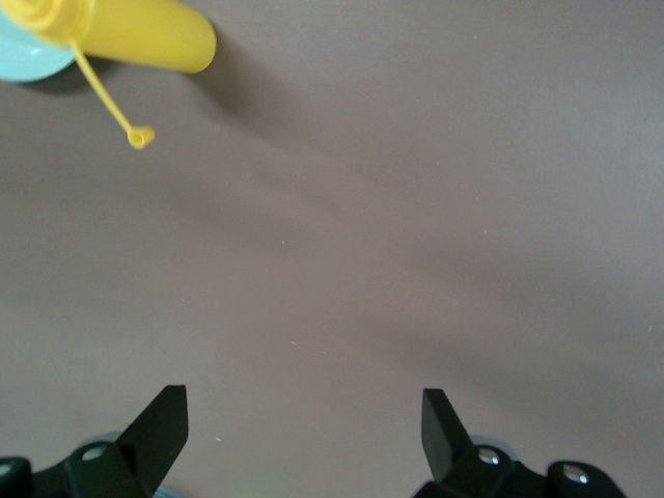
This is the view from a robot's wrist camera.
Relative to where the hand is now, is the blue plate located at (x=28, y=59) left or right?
left
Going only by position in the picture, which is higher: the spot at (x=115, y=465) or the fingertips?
the fingertips
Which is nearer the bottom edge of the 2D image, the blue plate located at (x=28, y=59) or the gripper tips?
the gripper tips
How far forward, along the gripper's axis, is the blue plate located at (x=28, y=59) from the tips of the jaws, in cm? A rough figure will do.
21
